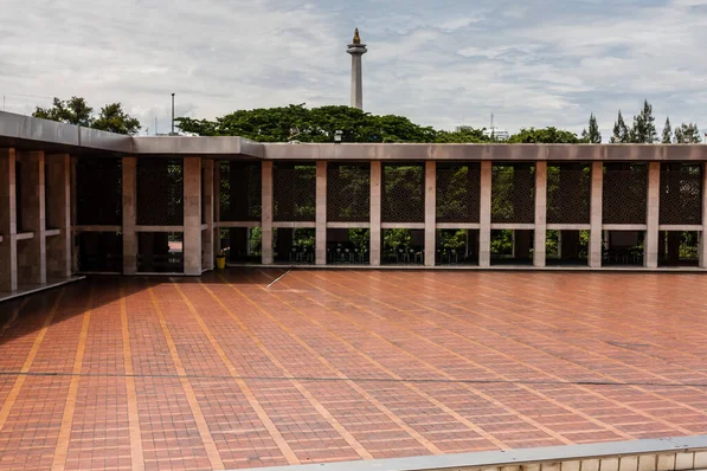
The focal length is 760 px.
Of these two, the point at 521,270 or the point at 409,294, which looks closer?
the point at 409,294

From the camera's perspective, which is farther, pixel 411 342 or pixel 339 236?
pixel 339 236

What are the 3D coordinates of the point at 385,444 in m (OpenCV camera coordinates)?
(0.44, 2.86, 10.40)

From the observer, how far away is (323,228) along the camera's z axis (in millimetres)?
34530

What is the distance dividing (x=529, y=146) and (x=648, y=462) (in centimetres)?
2442

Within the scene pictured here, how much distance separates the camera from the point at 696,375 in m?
14.5

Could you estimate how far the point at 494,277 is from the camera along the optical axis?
103 ft

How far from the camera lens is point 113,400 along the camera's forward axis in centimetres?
1244

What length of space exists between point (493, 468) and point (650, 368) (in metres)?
7.15

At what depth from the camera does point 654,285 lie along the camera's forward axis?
2887 centimetres

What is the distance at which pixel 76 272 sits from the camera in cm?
3088

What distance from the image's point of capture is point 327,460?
386 inches

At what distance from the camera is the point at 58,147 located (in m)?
25.3

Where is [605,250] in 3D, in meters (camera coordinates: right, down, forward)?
(12.34, 0.72, 37.13)

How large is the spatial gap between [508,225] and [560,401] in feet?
72.5

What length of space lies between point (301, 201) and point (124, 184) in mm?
8139

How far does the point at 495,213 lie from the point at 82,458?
89.2 feet

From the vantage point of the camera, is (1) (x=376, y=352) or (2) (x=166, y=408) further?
(1) (x=376, y=352)

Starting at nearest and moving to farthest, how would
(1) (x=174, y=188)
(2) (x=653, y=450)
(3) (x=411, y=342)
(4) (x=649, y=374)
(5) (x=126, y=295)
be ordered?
(2) (x=653, y=450), (4) (x=649, y=374), (3) (x=411, y=342), (5) (x=126, y=295), (1) (x=174, y=188)

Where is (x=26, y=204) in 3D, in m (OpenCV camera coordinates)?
(-11.30, -1.09, 26.23)

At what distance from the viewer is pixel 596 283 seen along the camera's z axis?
29492 mm

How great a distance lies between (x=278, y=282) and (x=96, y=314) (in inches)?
361

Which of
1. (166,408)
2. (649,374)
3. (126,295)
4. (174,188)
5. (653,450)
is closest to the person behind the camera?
(653,450)
